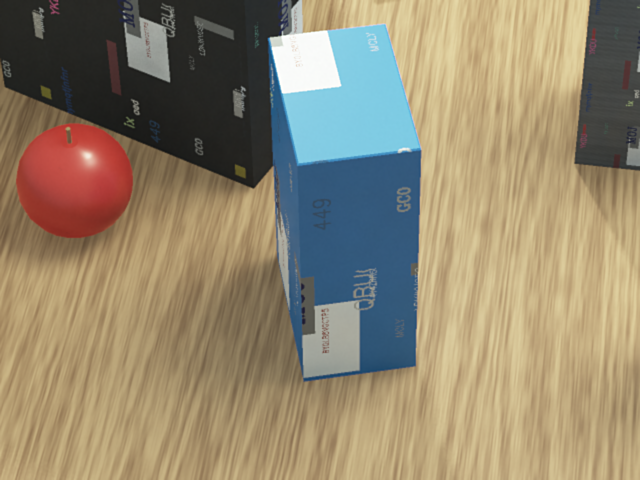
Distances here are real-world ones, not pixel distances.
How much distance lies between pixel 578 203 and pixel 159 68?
0.247 m

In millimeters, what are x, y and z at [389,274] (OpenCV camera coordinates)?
(35, 17, 1131)

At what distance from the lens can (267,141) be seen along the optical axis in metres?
1.271

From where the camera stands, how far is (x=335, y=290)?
1132 mm

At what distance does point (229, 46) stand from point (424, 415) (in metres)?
0.224

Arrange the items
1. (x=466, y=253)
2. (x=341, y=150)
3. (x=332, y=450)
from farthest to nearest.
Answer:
1. (x=466, y=253)
2. (x=332, y=450)
3. (x=341, y=150)

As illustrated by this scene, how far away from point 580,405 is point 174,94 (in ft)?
0.945

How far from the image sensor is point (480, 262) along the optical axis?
1.238 m

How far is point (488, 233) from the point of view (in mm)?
1253

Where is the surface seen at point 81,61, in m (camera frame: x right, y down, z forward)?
(-0.136, -0.102, 1.284)

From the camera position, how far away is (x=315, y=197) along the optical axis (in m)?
1.082

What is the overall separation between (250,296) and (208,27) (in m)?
0.147

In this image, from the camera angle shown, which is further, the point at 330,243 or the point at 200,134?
the point at 200,134

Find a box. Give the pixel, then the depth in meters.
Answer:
[345,200], 1.087 meters

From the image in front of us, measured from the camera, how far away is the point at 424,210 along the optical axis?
1266 mm

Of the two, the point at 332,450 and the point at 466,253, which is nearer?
the point at 332,450

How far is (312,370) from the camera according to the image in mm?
1174

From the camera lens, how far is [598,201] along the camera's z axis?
1269 millimetres
